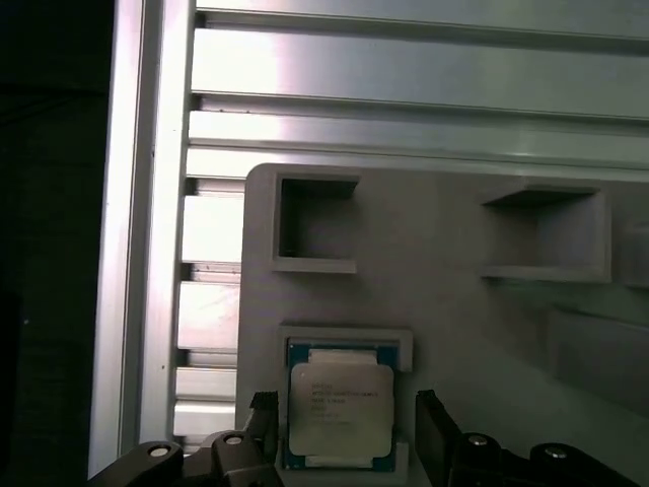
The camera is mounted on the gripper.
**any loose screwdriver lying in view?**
No, none in view.

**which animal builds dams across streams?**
Beavers build dams across streams.

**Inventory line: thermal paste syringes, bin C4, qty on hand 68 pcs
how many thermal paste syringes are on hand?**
68 pcs

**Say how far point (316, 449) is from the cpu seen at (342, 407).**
21 millimetres

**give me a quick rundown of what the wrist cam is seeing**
A grey fixture with raised pockets sits on a ribbed, shiny metal surface. A processor with a metal lid is in a holder near the bottom, with a black gripper finger on either side of it. The left edge of the view is dark.

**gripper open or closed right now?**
Open.

